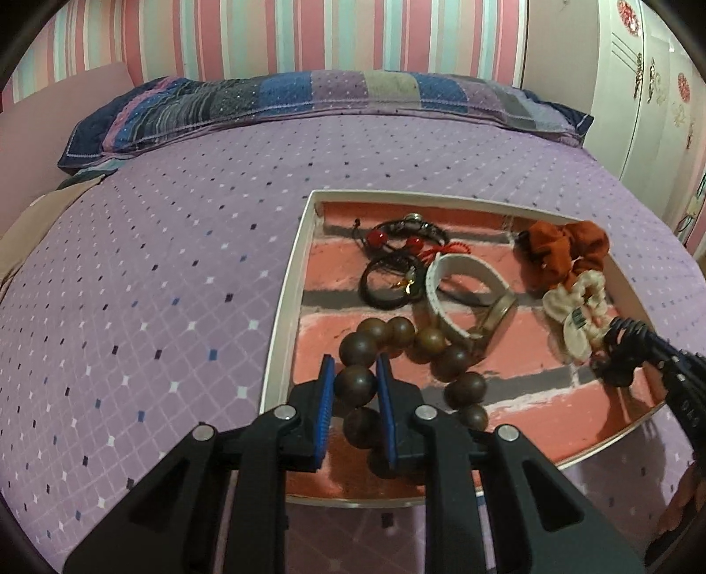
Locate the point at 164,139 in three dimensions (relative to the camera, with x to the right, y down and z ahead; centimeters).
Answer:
(-61.6, -49.0, 62.4)

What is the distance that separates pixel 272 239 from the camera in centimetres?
24.8

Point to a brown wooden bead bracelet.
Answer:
[454,358]

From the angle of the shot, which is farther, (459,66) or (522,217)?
(459,66)

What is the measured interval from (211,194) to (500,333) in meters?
0.378

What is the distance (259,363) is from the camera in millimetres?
161

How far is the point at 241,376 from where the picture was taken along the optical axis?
0.154m

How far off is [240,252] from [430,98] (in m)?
0.781

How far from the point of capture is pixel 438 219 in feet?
0.840

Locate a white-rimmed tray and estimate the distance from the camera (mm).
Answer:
(282, 309), 150 mm

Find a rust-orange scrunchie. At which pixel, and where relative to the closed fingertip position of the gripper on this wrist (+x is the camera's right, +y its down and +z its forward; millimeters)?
[561,247], offset (174, -70, 46)

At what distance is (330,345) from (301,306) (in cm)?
3.8

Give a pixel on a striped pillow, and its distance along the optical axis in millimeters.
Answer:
(308,102), 643 millimeters

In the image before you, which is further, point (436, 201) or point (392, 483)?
point (436, 201)

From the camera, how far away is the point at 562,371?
0.150m

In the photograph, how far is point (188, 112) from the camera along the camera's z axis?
616mm

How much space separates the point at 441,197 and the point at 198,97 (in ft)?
3.029

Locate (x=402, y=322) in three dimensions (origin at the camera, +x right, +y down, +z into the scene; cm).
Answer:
(2.9, 1.9, 15.8)

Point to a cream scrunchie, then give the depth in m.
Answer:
[573,309], 0.163 m

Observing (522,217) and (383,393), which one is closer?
(383,393)

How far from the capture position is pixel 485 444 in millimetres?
61

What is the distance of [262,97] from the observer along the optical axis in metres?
0.627

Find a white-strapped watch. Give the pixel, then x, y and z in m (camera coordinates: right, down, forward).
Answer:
(463,287), at (0.088, -0.002, 0.204)
